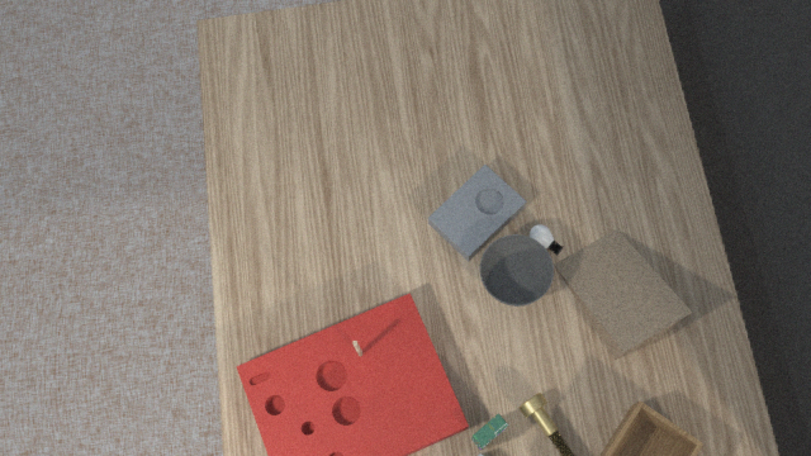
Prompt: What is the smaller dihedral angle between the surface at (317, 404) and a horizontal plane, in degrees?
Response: 0

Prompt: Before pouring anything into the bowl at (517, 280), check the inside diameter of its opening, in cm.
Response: 8

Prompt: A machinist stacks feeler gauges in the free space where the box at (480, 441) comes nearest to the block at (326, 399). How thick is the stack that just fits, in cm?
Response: 1

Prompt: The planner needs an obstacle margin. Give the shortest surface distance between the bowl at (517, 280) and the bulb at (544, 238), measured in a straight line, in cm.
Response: 1

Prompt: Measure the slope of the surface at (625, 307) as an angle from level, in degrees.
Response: 20

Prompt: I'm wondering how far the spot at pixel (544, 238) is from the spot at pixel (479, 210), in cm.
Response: 8

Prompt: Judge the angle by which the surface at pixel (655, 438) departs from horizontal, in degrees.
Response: 0

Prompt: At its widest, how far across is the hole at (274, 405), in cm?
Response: 2

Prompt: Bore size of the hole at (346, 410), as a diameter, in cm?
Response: 3

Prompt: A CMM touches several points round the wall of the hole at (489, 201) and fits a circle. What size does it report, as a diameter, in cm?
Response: 3

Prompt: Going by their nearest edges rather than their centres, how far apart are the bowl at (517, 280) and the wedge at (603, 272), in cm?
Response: 2

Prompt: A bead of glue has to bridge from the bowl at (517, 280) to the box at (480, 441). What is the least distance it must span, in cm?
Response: 12

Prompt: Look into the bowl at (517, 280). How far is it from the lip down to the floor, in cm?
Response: 4

